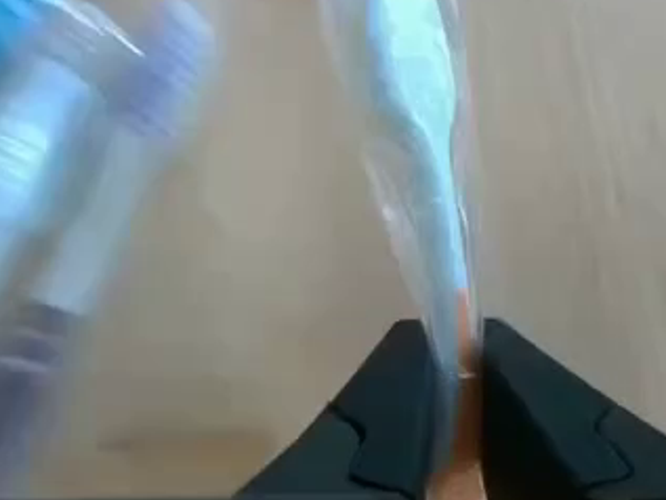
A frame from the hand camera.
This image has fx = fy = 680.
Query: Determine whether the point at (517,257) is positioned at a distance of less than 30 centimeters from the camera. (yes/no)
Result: Yes.
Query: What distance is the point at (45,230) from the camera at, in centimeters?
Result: Roughly 13.8 centimeters.
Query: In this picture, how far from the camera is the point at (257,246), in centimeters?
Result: Roughly 14.1 centimeters.
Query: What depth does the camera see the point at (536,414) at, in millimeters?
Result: Roughly 72 millimeters.
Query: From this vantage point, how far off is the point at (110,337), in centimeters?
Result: Roughly 13.7 centimeters.
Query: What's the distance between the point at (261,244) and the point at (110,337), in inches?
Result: Roughly 1.3 inches.
